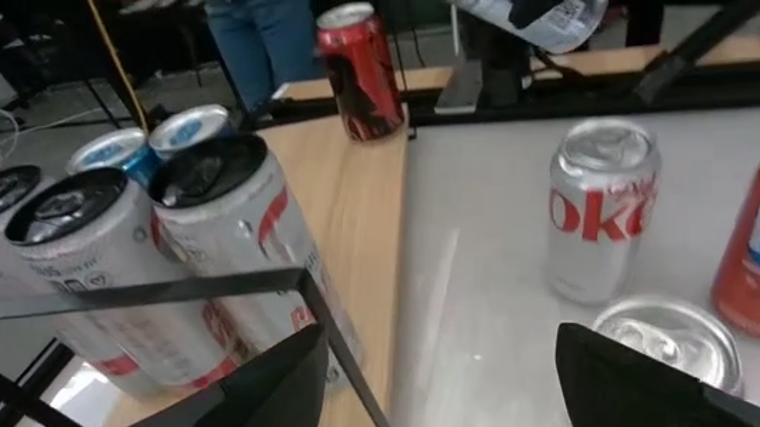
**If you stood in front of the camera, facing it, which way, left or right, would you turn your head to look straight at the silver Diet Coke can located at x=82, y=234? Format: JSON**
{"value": "right"}

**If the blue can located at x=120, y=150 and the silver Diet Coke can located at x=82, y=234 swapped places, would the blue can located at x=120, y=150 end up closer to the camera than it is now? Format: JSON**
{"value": "yes"}

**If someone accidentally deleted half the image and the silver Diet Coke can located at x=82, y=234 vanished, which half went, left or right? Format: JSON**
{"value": "left"}

